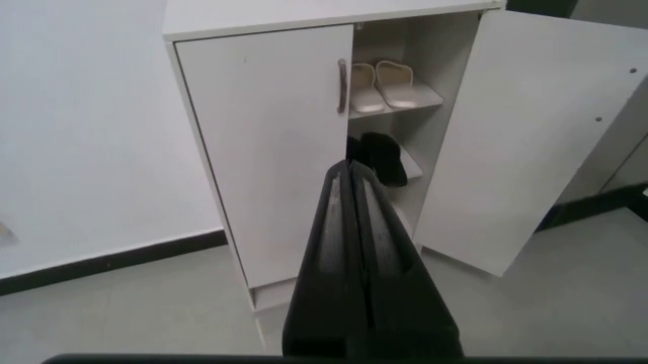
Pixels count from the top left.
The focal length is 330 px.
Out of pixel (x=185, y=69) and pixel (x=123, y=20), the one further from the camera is pixel (x=123, y=20).
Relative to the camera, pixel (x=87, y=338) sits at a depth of 85.6 cm.
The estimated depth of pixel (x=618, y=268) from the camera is 104.2 cm.
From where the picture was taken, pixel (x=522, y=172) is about 62.8 cm away.
